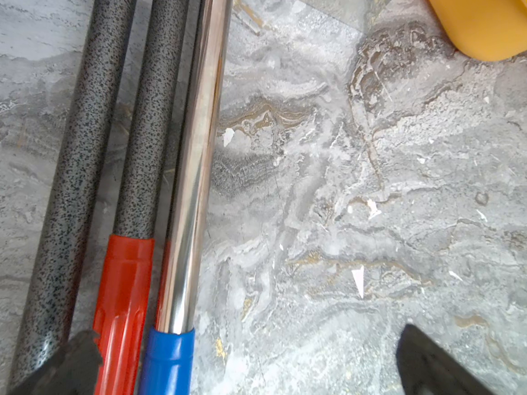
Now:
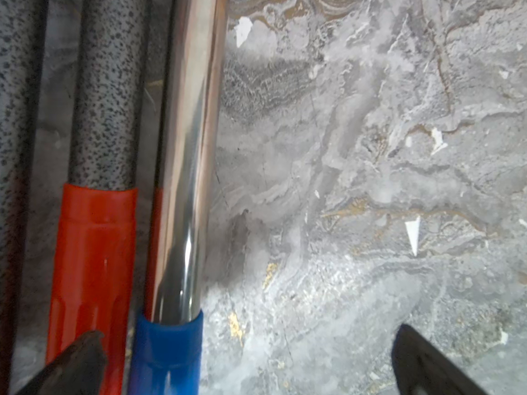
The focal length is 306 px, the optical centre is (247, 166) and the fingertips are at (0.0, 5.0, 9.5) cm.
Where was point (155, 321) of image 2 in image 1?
[163, 330]
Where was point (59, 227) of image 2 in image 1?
[105, 262]
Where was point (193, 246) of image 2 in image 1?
[190, 278]
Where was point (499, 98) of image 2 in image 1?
[419, 177]
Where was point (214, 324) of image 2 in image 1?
[203, 345]
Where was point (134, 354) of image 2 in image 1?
[145, 356]
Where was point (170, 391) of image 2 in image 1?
[172, 383]
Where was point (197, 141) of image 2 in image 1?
[194, 208]
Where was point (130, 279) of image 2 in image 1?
[146, 303]
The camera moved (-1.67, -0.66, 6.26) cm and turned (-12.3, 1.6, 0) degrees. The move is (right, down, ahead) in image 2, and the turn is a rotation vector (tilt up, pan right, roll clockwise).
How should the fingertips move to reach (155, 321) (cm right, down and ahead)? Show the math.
Match in image 1: (163, 330)
Lens distortion: small
Corrected for the turn = (163, 330) rotated by (12.3, -1.6, 0) degrees = (161, 254)
Parallax in y = 254 − 321 = -67 px
Pixels from centre = 254 − 166 = 88 px
Depth = (focal length × move down − pixels from centre × move ahead) / parallax = (306 × (-0.66) − 88 × 6.26) / (-67) = (-201.96 − 550.88) / (-67) = -752.84 / (-67) = 11.2 cm
Right of the camera ≈ -3.3 cm
Down from the camera ≈ 5.3 cm
Offset = (right, down, depth) − fingertips = (-3.3, 5.3, 11.2) − (0.0, 5.0, 9.5) = (-3.3, 0.3, 1.7) cm
Between the fingers? maybe
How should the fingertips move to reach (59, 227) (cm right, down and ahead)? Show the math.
Match in image 1: (105, 262)
Lens distortion: small
Corrected for the turn = (105, 262) rotated by (12.3, -1.6, 0) degrees = (101, 194)
Parallax in x = 101 − 59 = 42 px
Pixels from centre = 101 − 247 = -146 px
Depth = (focal length × move right − pixels from centre × move ahead) / parallax = (306 × (-1.67) − (-146) × 6.26) / 42 = (-511.02 − (-913.96)) / 42 = 402.94 / 42 = 9.6 cm
Right of the camera = (x − centre x) × depth / focal length = (59 − 247) × 9.6 / 306 = -5.9 cm
Down from the camera = (y − centre y) × depth / focal length = (227 − 166) × 9.6 / 306 = 1.9 cm
Offset = (right, down, depth) − fingertips = (-5.9, 1.9, 9.6) − (0.0, 5.0, 9.5) = (-5.9, -3.1, 0.1) cm
Between the fingers? no
